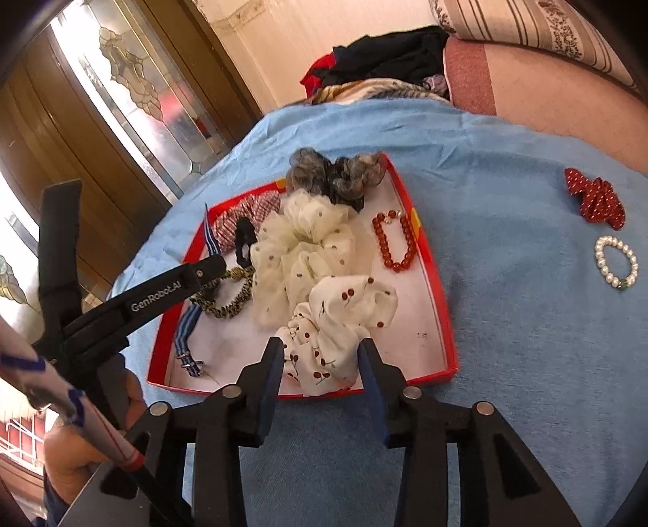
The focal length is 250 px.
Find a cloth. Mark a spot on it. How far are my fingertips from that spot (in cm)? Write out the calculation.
Where the fingertips would meet: pixel (321, 348), depth ≈ 12.9 cm
Cloth: pixel (322, 335), depth ≈ 12.9 cm
Forward = object depth - fingertip depth = 12.9 - 12.9 = 0.0 cm
Right of the fingertips ≈ 0.1 cm
Down from the fingertips ≈ -0.7 cm
Distance = √(forward² + right² + down²) = √(0.0² + 0.1² + (-0.7)²) = 0.7 cm
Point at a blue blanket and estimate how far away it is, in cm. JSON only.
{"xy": [478, 200], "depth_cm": 21.1}
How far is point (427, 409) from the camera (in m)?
0.067
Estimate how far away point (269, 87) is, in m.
0.893
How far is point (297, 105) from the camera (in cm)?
53.9
